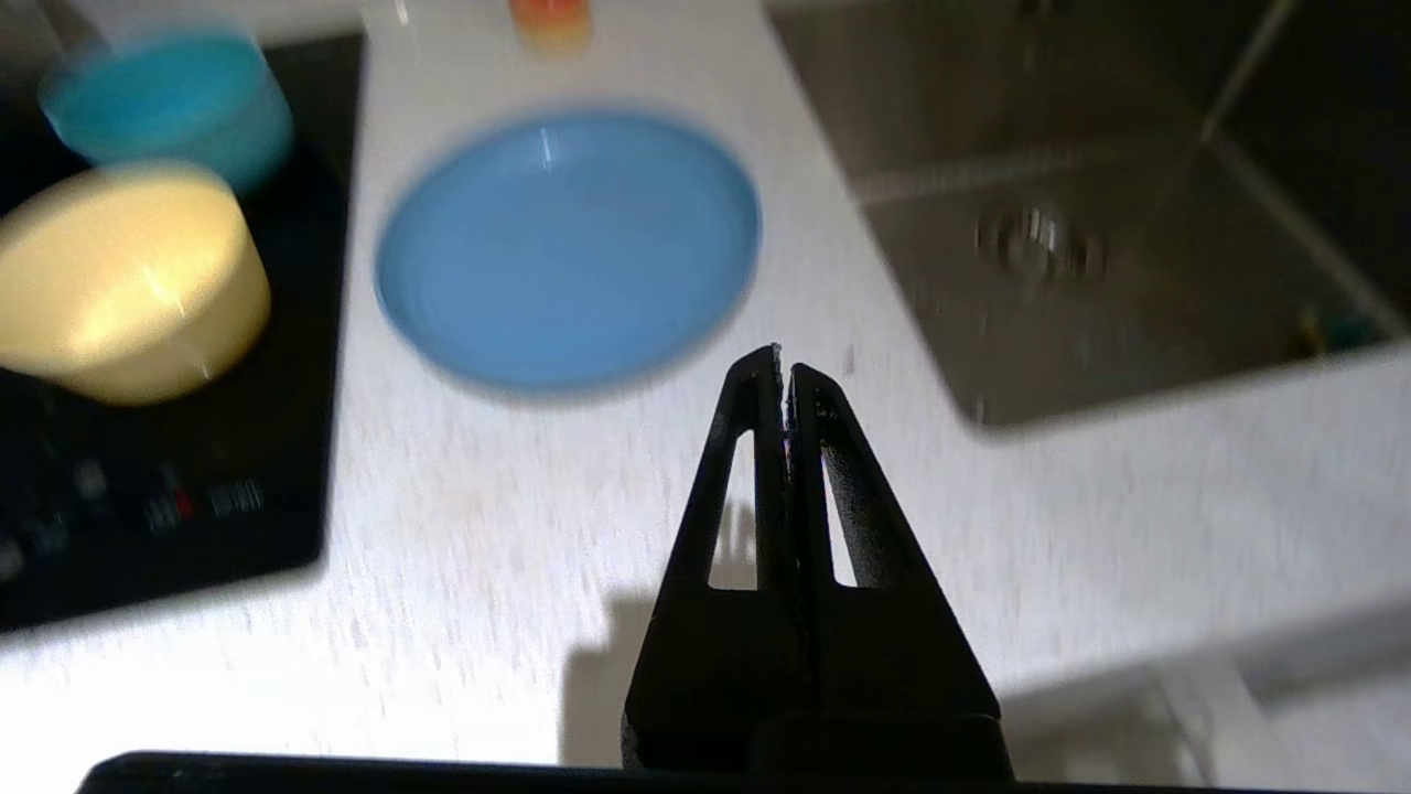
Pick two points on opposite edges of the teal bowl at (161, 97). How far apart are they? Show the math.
Physical span ≈ 13.2 cm
Edges: (54, 76), (292, 123)
Span in the image = sqrt((292 - 54)^2 + (123 - 76)^2) = 243 px
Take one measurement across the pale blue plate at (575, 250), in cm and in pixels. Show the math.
Physical span ≈ 20.0 cm
Edges: (378, 250), (757, 250)
Span in the image = 757 - 378 = 379 px
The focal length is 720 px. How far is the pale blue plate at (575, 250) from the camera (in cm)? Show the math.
Distance from the camera = focal length * physical span / span in the image = 720 * 20.0 / 379 = 38.0 cm
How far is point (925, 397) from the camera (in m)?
0.34
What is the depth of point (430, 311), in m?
0.37
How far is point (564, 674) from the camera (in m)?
0.28
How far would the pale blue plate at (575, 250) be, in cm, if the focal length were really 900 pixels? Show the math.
Distance from the camera = focal length * physical span / span in the image = 900 * 20.0 / 379 = 47.5 cm
